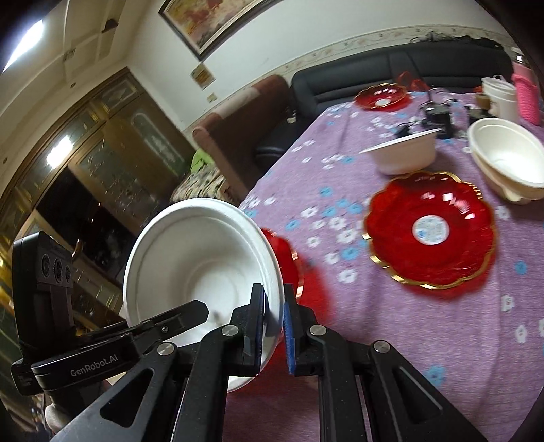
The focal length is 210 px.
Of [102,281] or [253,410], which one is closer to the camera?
[253,410]

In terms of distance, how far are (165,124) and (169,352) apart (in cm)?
356.9

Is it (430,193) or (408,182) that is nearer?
(430,193)

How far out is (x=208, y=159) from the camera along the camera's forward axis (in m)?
2.474

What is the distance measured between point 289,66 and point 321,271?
1.905 m

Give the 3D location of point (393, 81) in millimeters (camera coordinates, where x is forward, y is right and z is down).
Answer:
(859, 783, -960)

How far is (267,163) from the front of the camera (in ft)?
4.589

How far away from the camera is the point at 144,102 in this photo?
93.04 inches

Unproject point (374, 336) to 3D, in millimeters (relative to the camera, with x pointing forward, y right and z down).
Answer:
(160, 99, 96)

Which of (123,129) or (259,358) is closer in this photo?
(259,358)

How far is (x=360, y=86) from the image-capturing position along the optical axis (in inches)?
40.71

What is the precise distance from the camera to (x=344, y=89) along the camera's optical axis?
1.125 metres

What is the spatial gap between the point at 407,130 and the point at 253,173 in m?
1.249

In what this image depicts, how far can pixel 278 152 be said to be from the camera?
1.277m

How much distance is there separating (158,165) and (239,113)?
6.989 feet

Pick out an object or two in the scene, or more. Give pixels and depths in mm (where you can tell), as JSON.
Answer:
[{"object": "single white bowl", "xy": [405, 155], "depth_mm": 208}, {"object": "pink bottle", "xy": [527, 97]}, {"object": "small red plate", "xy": [381, 97], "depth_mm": 456}, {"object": "white tub", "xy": [500, 94]}]

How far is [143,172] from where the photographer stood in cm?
261.4

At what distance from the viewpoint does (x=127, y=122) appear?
2.260 meters
